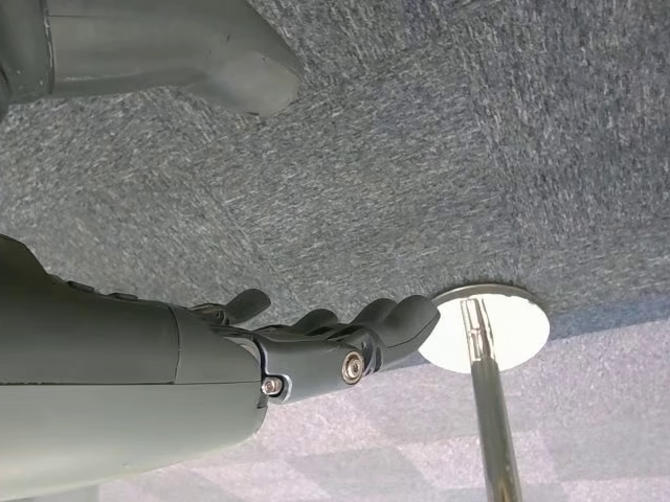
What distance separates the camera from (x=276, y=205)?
0.91 meters

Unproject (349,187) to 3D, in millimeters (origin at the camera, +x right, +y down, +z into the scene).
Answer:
(25, -116, 856)

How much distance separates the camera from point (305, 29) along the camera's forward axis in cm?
67.5

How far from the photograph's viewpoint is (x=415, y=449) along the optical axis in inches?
61.43

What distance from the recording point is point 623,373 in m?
1.10

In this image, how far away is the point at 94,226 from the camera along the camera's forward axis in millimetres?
1033

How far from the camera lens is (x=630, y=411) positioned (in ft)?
3.96

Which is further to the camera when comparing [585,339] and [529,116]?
[585,339]

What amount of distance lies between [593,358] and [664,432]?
407mm

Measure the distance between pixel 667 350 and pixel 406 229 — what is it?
2.091 feet

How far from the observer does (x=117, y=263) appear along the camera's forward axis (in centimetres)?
111.1

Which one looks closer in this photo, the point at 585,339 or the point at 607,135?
the point at 607,135

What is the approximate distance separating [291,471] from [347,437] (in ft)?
1.43

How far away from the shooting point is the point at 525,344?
1010mm

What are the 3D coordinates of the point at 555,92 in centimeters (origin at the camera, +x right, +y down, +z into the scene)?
(31.5, -22.8, 68.2)

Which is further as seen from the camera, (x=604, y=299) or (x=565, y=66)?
(x=604, y=299)

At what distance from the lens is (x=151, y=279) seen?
3.731 ft

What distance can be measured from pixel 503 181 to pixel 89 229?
0.88 metres

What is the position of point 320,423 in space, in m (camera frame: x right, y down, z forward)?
(-0.048, 0.561, 1.523)

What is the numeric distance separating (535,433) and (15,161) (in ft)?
4.89

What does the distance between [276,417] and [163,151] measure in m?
1.01
